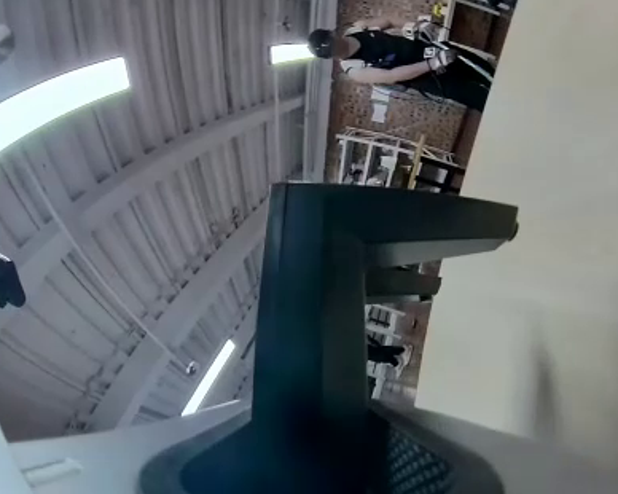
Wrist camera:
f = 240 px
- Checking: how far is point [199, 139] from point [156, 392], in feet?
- 10.1 feet
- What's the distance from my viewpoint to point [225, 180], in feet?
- 10.2 feet
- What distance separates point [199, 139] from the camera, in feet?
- 6.9 feet
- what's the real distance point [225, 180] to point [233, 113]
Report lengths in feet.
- 2.8 feet
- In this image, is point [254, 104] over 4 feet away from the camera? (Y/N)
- Y
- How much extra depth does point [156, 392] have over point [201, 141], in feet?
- 1.2 feet
